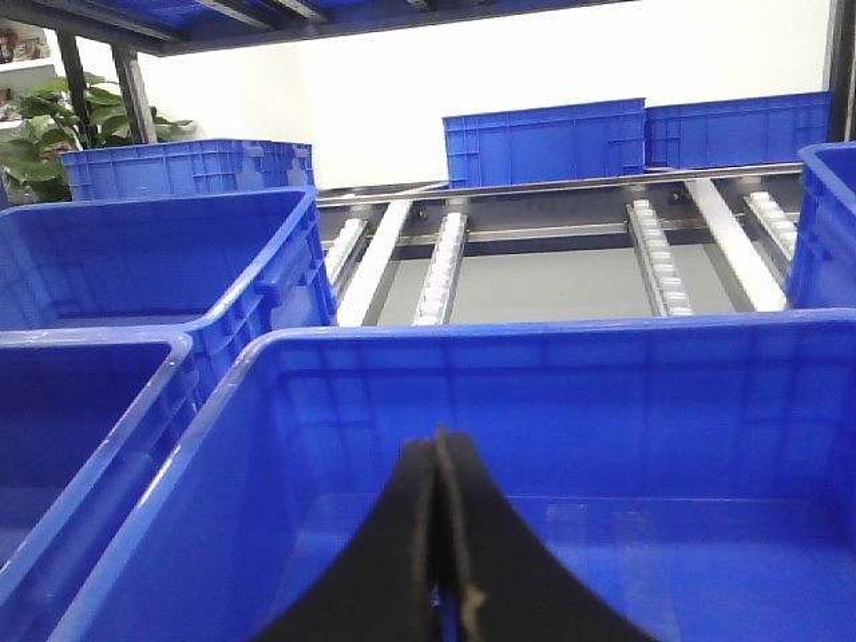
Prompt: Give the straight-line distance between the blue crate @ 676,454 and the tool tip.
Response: 0.420 m

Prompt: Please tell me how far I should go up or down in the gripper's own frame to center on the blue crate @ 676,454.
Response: down: 0.202 m

